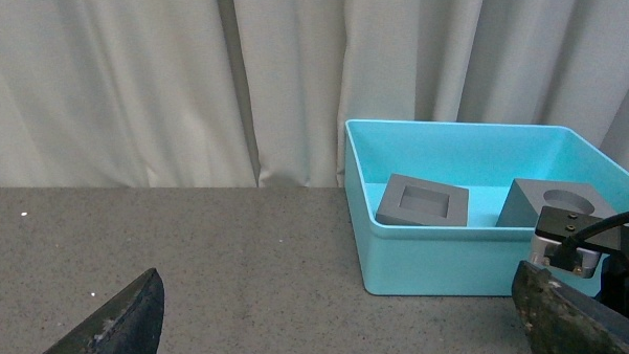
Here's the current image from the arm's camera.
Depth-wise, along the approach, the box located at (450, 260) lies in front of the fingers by 25 cm.
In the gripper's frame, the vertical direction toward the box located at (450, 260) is down.
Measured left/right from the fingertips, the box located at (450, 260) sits 15 cm right.
